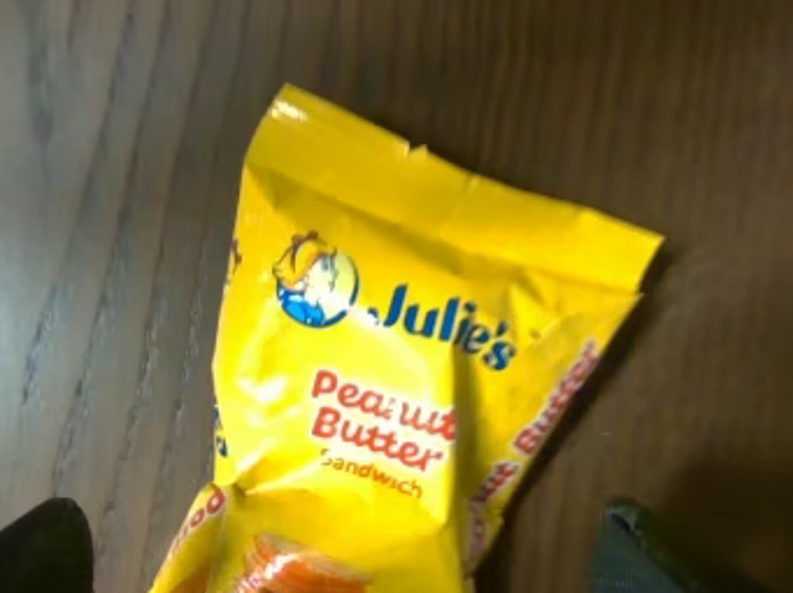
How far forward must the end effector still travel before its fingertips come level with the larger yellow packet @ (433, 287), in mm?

Looks like 27 mm.

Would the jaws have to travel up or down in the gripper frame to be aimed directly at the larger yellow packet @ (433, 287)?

Move the gripper up.

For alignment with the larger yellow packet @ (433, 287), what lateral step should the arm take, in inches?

Something like 0.6 in right.

